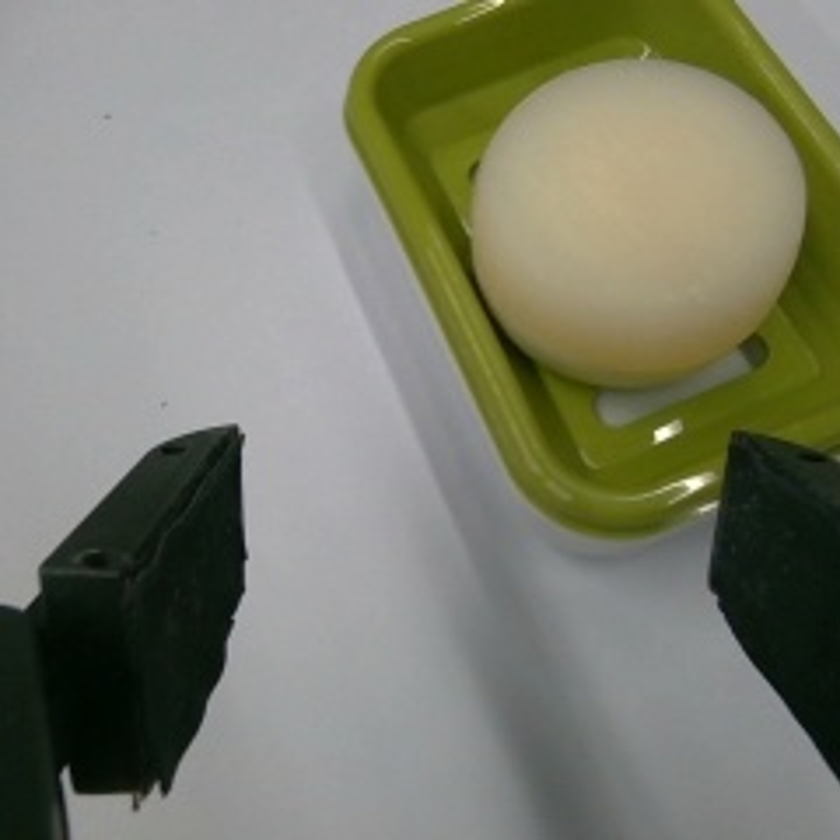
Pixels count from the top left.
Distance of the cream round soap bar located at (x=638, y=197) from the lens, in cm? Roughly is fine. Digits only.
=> 14
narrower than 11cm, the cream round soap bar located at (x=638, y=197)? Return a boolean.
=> true
